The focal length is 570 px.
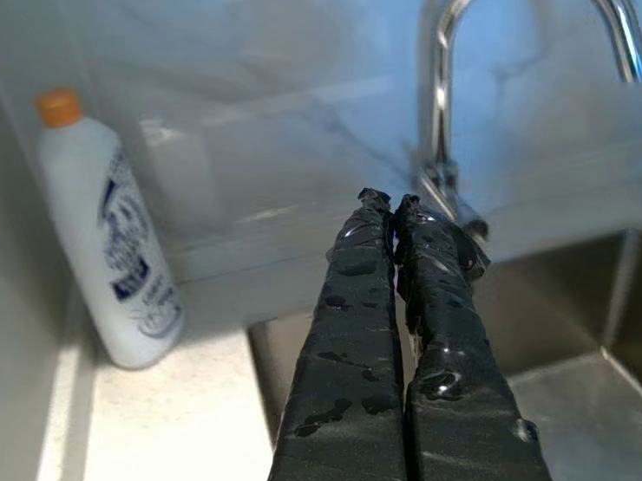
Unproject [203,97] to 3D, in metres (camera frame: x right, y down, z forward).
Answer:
(-0.120, -0.145, 0.583)

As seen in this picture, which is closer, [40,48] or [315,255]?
[40,48]

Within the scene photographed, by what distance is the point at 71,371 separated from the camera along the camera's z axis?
0.537 metres

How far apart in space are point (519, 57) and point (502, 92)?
42 millimetres

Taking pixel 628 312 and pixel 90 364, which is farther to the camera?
pixel 628 312

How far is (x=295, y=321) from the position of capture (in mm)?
608

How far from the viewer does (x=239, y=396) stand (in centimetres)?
51.9

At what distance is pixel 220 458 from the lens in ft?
1.528

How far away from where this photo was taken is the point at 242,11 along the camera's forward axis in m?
0.553

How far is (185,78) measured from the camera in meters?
0.570

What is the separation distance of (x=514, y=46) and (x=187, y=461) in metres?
0.554

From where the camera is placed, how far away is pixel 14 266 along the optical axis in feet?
1.643

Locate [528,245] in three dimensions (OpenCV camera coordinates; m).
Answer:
(0.248, 0.007, 0.666)

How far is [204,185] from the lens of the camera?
62.7 cm

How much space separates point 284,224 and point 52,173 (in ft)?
0.884

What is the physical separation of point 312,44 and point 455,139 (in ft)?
0.684

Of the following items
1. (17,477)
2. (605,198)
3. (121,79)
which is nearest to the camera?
(17,477)

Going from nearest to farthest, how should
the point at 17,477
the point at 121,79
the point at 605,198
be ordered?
the point at 17,477 < the point at 121,79 < the point at 605,198

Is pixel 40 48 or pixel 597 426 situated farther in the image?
pixel 597 426

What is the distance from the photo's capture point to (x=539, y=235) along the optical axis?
67.9 cm

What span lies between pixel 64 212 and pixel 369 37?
0.346 m

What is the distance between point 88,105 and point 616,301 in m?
0.674

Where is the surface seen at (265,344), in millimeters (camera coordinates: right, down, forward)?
(-61, 114, 608)
